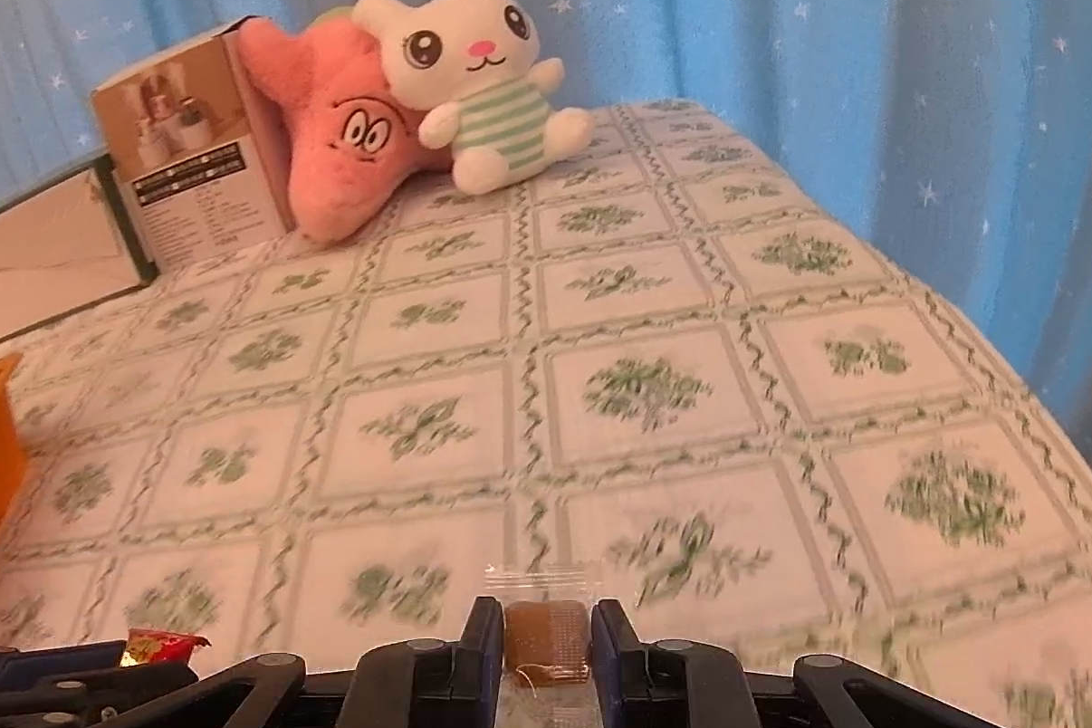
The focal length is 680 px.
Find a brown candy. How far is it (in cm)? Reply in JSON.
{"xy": [545, 642], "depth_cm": 13.1}
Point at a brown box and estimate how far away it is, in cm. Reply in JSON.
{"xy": [197, 143], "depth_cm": 45.5}
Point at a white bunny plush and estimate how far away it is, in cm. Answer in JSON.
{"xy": [459, 58], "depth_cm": 41.7}
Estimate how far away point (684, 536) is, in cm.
22.9
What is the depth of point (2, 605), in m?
0.260
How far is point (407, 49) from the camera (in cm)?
41.3
